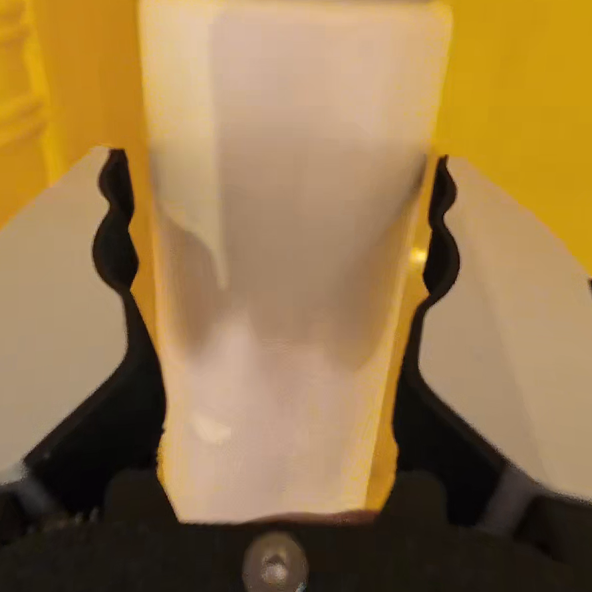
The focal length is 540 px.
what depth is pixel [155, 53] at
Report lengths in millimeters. 97 mm
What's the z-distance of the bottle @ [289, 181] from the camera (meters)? 0.103 m
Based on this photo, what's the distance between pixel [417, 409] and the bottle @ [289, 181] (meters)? 0.049 m
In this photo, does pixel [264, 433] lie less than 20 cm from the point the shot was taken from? Yep
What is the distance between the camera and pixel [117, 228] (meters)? 0.097 m
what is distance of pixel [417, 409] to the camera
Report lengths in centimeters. 7.5 cm
